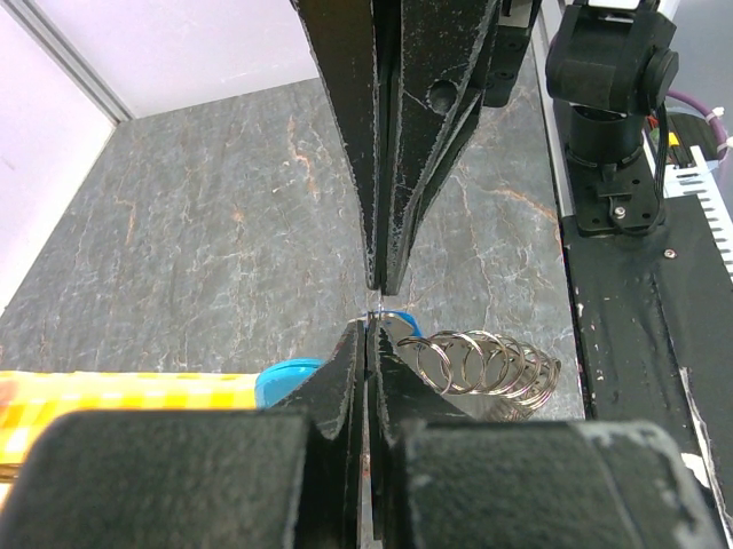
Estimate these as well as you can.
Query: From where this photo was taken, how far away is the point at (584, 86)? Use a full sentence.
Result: The camera is separated from the point at (584, 86) by 13.5 inches.
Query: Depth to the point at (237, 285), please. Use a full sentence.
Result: From where the picture was taken, the point at (237, 285) is about 19.4 inches away.
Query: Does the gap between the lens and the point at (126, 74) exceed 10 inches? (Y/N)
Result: Y
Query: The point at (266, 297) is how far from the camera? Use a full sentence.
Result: The distance from the camera to the point at (266, 297) is 18.6 inches.
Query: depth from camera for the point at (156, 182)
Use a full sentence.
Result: From the viewpoint of this photo, the point at (156, 182) is 25.9 inches away.
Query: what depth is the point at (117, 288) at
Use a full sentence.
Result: The camera is separated from the point at (117, 288) by 21.7 inches.
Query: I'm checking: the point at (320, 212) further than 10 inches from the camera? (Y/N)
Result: Y
